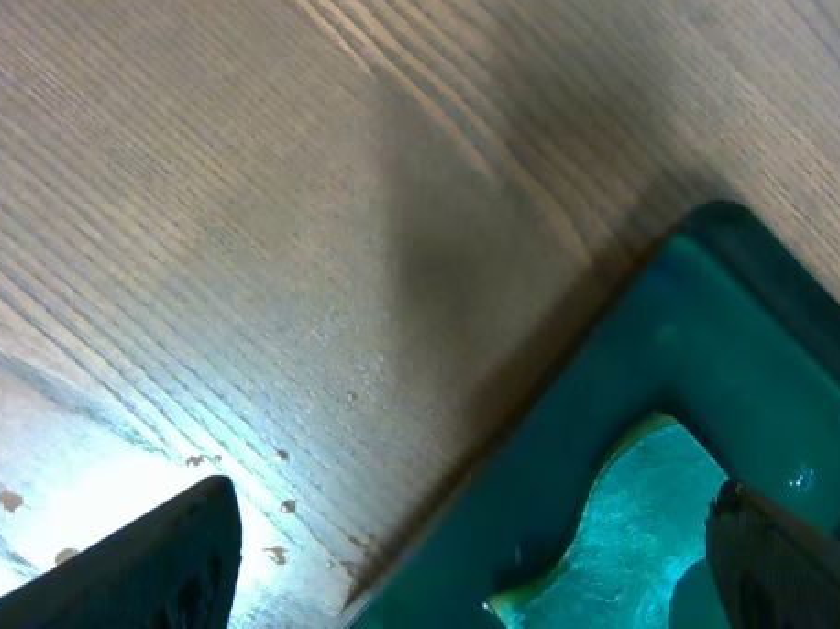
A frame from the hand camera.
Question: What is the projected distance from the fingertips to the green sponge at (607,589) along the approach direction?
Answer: 10.0 cm more.

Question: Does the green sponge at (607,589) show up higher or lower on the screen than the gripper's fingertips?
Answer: The green sponge at (607,589) is lower in the photo.

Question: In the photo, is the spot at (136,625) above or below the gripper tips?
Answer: In the photo, the spot at (136,625) is below the gripper tips.

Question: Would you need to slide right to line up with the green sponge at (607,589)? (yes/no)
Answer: Yes.

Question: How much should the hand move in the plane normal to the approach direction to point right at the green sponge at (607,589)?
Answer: Move the gripper 5.6 cm to the right and 14.7 cm down.

